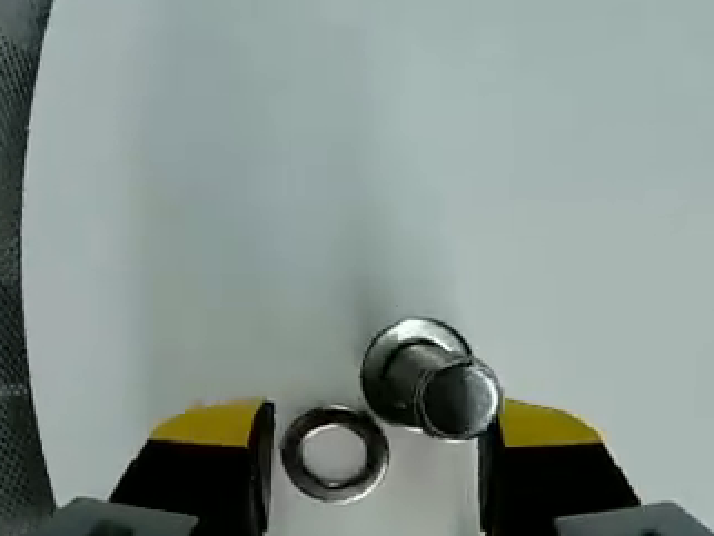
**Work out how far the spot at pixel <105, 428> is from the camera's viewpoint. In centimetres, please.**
14 cm

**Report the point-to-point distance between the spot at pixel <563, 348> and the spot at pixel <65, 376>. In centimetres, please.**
18 cm

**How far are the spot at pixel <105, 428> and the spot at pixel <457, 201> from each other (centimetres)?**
15 cm

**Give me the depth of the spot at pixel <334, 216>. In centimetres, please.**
16 cm

